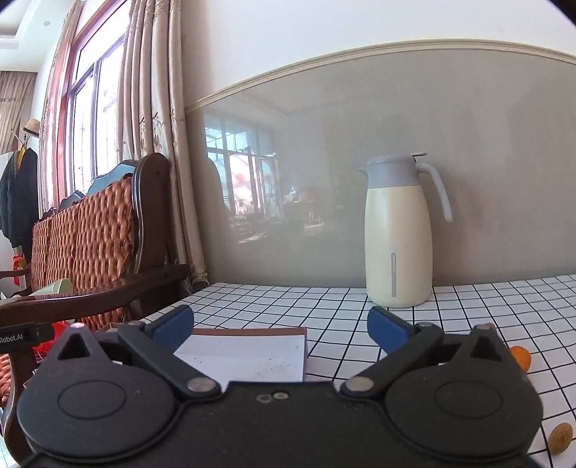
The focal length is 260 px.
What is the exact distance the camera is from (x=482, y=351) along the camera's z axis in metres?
0.067

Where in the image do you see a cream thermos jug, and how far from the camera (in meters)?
(398, 233), 0.426 meters

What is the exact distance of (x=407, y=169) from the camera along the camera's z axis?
1.364 ft

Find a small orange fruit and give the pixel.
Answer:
(521, 356)

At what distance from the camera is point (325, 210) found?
62.2cm

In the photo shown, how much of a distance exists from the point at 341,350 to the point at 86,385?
1.139ft

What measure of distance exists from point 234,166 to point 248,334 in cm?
50.7

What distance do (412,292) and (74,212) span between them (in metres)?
1.233

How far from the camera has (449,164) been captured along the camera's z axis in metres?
0.477

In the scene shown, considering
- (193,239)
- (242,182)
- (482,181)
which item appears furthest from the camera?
(193,239)

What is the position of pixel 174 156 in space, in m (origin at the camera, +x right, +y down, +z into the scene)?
(-0.325, -0.265, 0.737)

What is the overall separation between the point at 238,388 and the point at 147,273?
66.3 centimetres

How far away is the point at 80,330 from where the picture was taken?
0.071 meters

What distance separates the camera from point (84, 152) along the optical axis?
1.524 meters

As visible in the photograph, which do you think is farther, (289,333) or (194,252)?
(194,252)

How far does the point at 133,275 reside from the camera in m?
0.614

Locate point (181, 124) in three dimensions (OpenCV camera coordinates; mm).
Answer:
(-302, -364, 720)

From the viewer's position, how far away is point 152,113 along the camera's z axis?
737 millimetres

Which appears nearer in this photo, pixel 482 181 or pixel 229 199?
pixel 482 181
